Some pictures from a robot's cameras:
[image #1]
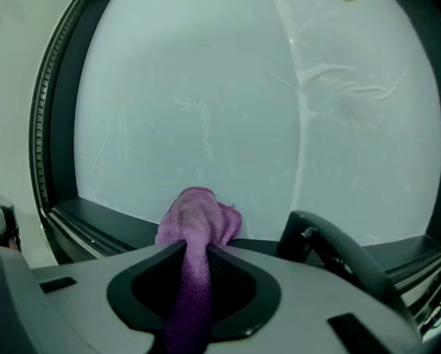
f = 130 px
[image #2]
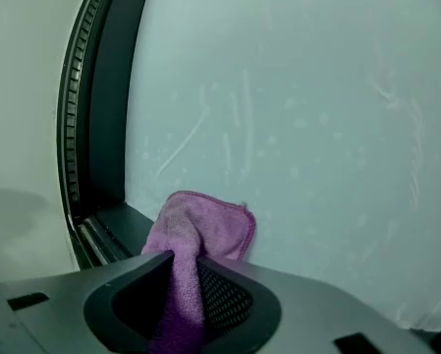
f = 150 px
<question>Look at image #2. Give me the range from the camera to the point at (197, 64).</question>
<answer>Around 11.9 cm.</answer>
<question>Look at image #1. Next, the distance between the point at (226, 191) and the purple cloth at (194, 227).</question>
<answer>~5.4 cm</answer>
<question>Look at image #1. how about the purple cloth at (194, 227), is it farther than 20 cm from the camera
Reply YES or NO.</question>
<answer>NO</answer>
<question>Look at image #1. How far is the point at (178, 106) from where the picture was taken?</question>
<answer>Close to 13.4 cm.</answer>
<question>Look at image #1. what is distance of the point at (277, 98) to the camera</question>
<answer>Roughly 11.9 cm.</answer>
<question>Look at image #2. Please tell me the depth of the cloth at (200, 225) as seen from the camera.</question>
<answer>Somewhere near 11.5 cm.</answer>
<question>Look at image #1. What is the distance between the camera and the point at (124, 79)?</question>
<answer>Around 13.7 cm.</answer>
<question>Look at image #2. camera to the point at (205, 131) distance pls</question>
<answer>About 12.5 cm from the camera.</answer>
